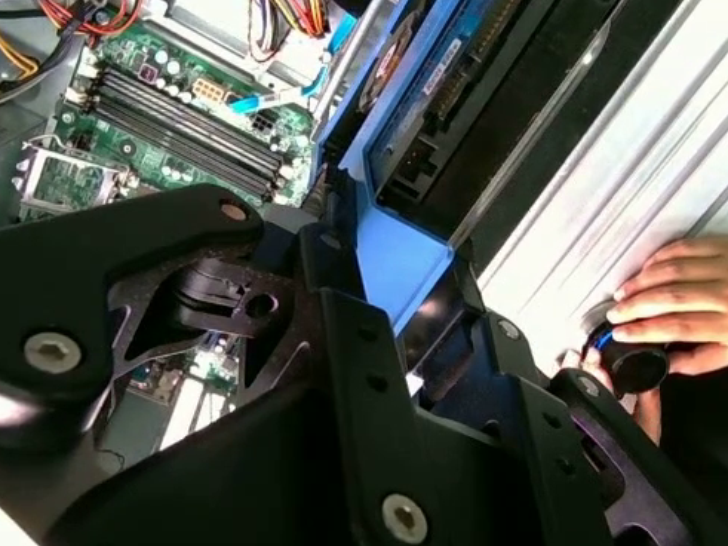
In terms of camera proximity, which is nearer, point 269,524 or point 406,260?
point 269,524

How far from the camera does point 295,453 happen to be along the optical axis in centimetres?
7.6

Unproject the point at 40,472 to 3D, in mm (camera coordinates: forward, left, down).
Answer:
(64, 36, 22)

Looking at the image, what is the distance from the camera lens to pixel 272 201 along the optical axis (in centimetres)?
42.7

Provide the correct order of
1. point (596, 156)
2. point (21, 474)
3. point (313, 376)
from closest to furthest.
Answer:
point (21, 474), point (313, 376), point (596, 156)

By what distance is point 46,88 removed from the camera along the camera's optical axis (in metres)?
0.399

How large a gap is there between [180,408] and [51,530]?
44.4cm

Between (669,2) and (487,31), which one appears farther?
(669,2)

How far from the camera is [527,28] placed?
0.132 m

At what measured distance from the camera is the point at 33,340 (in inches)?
2.55

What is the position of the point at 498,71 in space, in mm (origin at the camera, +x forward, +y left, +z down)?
(138, -32, -47)

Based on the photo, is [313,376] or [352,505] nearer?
[352,505]

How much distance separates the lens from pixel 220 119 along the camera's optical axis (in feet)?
1.310

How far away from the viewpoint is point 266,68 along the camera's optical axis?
392 millimetres

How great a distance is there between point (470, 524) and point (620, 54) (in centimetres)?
22.5

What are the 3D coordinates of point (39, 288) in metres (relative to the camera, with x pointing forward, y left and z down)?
(0.071, 0.040, 0.002)

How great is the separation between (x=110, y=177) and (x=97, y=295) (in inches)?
14.78

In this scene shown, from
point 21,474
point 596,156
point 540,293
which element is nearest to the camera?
point 21,474

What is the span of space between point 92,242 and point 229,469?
0.125 ft

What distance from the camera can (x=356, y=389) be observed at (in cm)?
8.0

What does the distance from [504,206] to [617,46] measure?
0.080 m

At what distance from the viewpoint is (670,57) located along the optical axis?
414 mm
